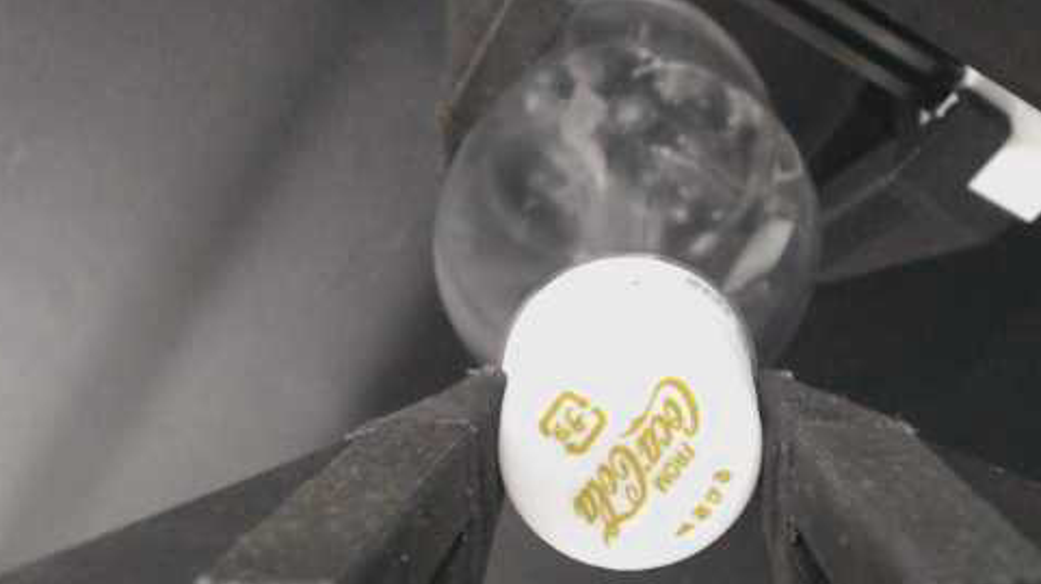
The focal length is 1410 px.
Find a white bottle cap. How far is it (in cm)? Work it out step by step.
Pixel: (630, 412)
Edges: (629, 256), (629, 569)
Size in pixels = 569 - 256 = 313 px
Real size: about 3.5 cm
Distance from the camera = focal length * real size / size in pixels = 1410 * 3.5 / 313 = 15.8 cm
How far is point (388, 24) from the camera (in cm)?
34.1
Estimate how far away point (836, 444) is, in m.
0.12
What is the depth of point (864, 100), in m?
0.29
